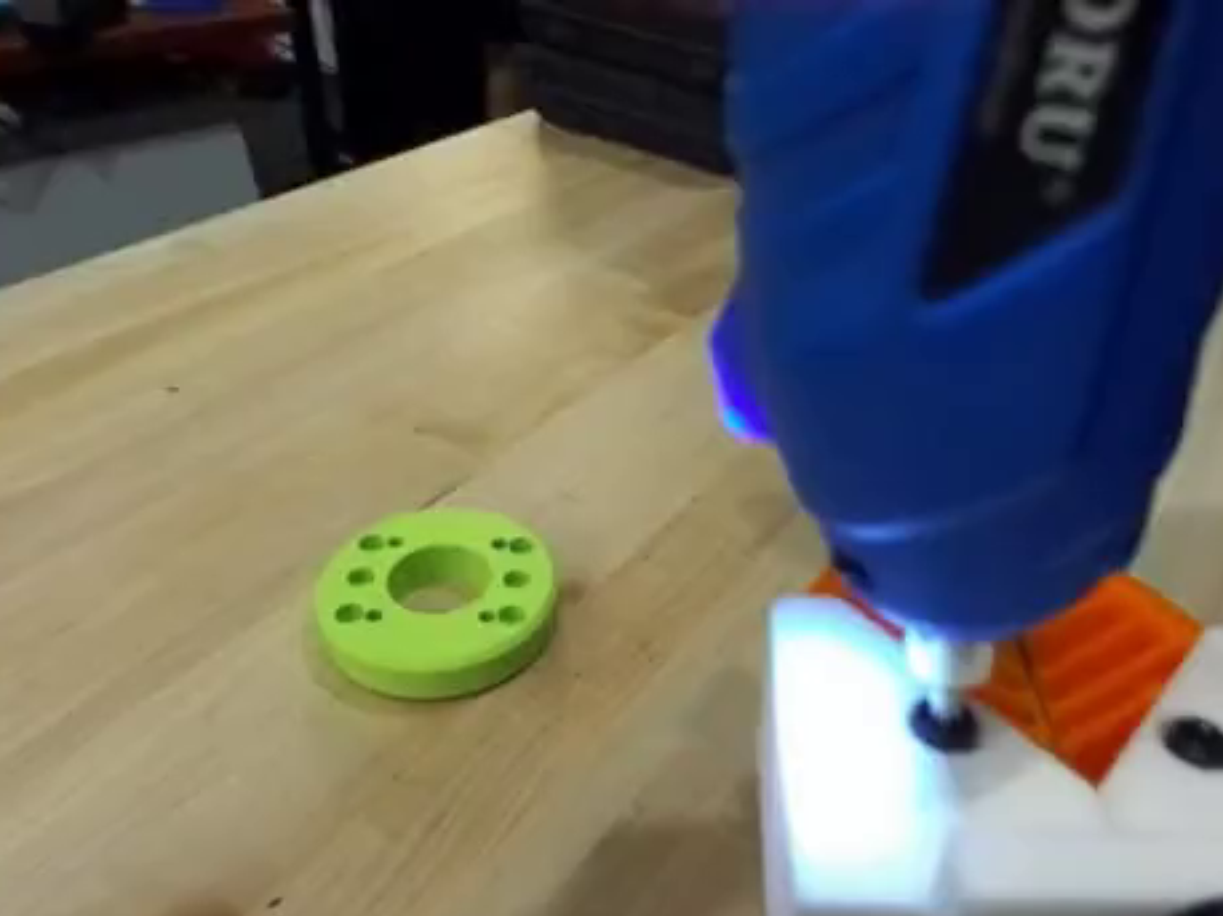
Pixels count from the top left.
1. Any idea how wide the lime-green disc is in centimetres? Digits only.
8.6
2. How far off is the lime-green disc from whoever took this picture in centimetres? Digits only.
38.8
